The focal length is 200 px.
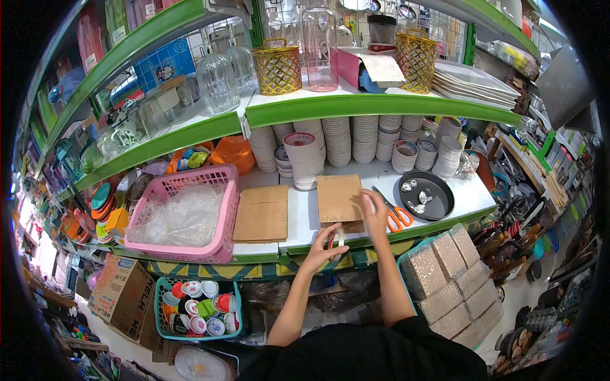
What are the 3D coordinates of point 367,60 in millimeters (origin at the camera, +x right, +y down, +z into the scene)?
(111, -245, 299)

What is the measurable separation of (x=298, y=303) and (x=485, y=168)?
4.286 ft

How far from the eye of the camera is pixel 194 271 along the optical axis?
0.71 metres

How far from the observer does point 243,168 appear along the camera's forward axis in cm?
66.7

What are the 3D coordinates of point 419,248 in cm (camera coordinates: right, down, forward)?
(32.4, 17.5, 48.7)

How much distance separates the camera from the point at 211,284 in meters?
0.74

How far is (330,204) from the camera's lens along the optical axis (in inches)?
20.67

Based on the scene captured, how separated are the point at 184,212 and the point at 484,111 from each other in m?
0.92

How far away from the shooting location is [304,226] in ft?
1.89

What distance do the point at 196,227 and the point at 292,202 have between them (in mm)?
319

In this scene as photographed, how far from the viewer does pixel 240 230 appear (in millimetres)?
532

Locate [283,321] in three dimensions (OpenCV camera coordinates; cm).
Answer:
(-6.2, 31.1, 37.6)

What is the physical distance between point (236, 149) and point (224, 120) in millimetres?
435

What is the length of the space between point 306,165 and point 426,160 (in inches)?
17.80

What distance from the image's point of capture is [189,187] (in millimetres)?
620

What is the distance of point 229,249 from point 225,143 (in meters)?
0.43

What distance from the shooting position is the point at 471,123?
193.3cm

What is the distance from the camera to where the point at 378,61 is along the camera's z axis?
0.980ft
